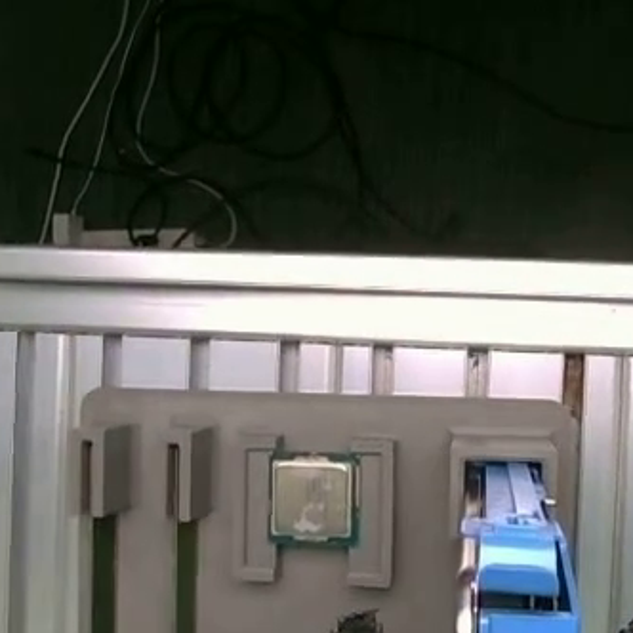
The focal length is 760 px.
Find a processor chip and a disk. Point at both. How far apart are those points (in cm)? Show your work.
Processor chip: pixel (311, 498), depth ≈ 29.9 cm
Disk: pixel (513, 609), depth ≈ 15.7 cm
Gap in the image plane ≈ 6.4 cm
Depth gap = 29.9 - 15.7 = 14.2 cm
Total distance = √(gap in the image plane² + depth gap²) = √(6.4² + 14.2²) = 15.6 cm
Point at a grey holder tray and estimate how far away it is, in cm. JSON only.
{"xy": [414, 447], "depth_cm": 30.7}
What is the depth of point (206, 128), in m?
1.183
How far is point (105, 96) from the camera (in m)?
1.202
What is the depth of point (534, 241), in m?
1.131
